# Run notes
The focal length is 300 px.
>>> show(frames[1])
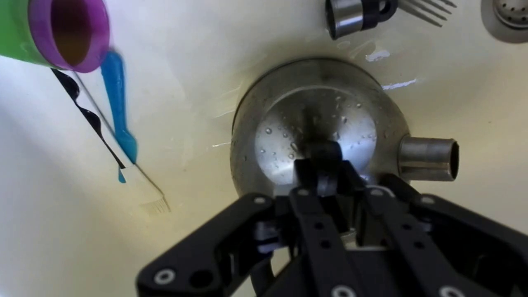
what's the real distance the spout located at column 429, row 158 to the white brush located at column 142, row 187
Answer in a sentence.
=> The white brush located at column 142, row 187 lies at a distance from the spout located at column 429, row 158 of about 34.0 cm.
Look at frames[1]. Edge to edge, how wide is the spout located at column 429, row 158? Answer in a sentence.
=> The physical width of the spout located at column 429, row 158 comes out to 4.4 cm.
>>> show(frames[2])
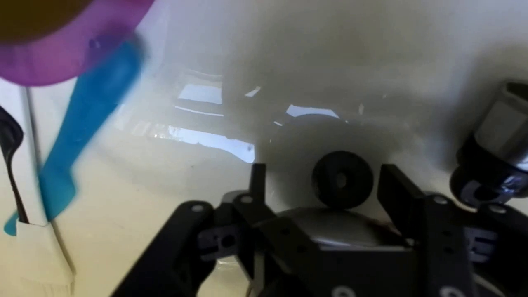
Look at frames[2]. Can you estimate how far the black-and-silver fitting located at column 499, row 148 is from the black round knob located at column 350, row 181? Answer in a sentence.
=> The straight-line distance between the black round knob located at column 350, row 181 and the black-and-silver fitting located at column 499, row 148 is 6.7 cm.
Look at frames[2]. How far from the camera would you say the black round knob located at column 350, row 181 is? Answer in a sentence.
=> The distance between the lens and the black round knob located at column 350, row 181 is 16.6 cm.
